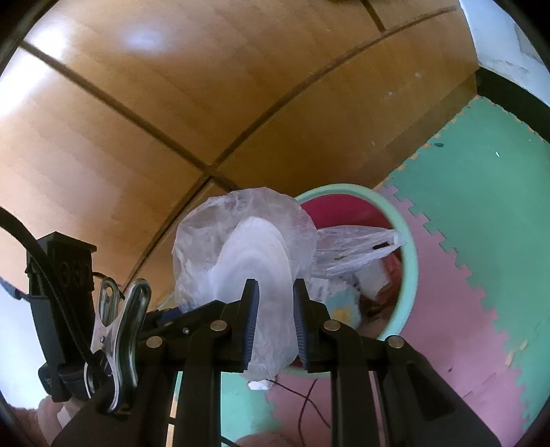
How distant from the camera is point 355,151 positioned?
0.377 m

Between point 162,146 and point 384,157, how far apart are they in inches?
17.16

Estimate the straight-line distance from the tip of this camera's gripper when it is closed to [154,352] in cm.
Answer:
8.4

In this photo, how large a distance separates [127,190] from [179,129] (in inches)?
5.46

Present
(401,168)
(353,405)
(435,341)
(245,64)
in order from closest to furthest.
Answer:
(353,405) < (245,64) < (435,341) < (401,168)

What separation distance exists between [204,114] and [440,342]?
1.768ft

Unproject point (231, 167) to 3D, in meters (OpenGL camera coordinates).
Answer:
(-0.069, 0.103, -0.330)

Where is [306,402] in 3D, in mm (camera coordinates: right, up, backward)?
(71, -379, -354)

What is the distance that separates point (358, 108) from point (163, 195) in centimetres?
37.1

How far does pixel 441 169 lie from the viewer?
0.370 m

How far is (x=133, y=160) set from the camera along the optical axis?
0.262 metres

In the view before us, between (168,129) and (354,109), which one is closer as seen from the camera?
(168,129)

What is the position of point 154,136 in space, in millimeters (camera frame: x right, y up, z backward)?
(-172, 137, -251)

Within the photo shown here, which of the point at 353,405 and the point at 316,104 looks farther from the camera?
the point at 316,104

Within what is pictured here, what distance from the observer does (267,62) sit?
8.89 inches

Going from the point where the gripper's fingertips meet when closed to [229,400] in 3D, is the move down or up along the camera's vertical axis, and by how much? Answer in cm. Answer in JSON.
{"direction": "down", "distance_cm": 46.6}

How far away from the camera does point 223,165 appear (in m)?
0.323

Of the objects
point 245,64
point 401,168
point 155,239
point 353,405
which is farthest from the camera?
point 401,168

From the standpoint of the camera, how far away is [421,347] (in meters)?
0.274

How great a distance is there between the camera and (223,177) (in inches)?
13.35

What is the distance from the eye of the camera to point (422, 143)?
0.411m

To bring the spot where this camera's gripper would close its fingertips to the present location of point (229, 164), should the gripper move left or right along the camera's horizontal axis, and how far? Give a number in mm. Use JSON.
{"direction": "left", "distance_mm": 72}

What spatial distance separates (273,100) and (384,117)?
0.747 ft

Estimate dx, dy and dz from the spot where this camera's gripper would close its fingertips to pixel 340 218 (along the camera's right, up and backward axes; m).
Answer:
(0.088, 0.053, -0.146)

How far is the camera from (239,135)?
0.975 feet

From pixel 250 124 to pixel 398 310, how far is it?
0.311m
